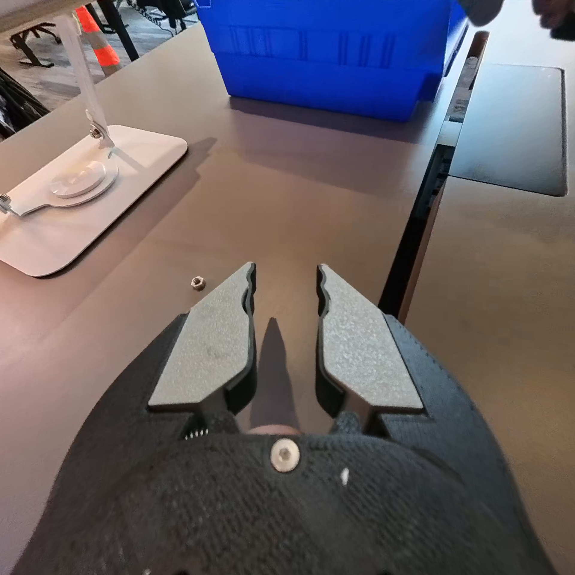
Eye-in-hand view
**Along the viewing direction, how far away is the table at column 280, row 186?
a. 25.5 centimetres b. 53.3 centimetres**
a

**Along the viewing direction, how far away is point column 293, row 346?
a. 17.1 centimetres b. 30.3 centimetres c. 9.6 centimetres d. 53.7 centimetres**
a

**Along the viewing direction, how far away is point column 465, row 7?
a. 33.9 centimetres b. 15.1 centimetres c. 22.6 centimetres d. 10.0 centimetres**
c

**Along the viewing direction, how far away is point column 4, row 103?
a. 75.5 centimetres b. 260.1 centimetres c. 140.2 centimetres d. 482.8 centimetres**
c

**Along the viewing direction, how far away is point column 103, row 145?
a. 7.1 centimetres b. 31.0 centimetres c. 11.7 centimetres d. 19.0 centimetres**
b

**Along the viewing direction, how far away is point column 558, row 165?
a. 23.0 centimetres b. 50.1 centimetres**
a

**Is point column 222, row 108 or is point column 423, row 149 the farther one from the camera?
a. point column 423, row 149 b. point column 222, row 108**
b

